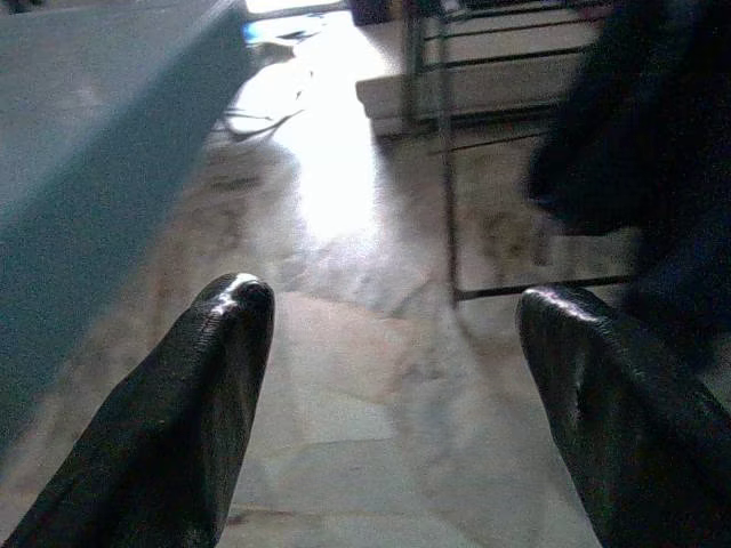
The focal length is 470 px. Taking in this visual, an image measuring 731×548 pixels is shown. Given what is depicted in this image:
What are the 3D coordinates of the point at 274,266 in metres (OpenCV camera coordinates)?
(-0.213, -0.014, 1.049)

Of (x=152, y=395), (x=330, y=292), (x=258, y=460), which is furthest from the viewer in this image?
(x=330, y=292)

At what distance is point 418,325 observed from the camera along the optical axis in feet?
3.005

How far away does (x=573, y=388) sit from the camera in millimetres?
77

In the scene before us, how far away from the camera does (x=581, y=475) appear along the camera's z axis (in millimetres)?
75

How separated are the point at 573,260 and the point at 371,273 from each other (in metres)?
0.449

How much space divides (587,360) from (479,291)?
91.6 centimetres

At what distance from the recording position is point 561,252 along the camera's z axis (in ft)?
3.447

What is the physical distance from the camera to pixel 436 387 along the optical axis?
0.828 m

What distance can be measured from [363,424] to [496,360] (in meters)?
0.272

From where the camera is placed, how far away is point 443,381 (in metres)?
0.835

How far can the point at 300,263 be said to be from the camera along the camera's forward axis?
105.5cm

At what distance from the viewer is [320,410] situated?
2.649 ft

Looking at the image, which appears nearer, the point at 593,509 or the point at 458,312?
the point at 593,509

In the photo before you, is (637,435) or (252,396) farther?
(252,396)

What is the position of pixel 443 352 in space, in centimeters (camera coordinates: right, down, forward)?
(13.9, 14.9, 87.4)

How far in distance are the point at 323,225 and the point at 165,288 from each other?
1.281 ft

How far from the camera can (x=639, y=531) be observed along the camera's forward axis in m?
0.063

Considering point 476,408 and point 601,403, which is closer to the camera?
point 601,403

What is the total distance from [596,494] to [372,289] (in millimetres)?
916

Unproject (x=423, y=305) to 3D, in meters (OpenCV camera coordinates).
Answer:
(0.109, 0.066, 0.951)

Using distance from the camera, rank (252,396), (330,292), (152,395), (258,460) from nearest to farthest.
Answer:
1. (152,395)
2. (252,396)
3. (258,460)
4. (330,292)

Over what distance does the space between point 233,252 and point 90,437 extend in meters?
1.074
